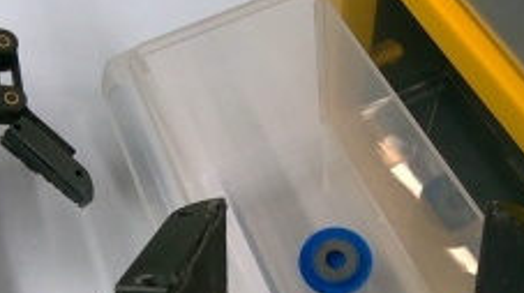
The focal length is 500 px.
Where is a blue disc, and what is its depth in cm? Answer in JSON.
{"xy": [335, 254], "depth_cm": 20.2}
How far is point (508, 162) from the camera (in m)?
0.24
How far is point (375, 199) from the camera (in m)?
0.24
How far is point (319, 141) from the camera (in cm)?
26.3
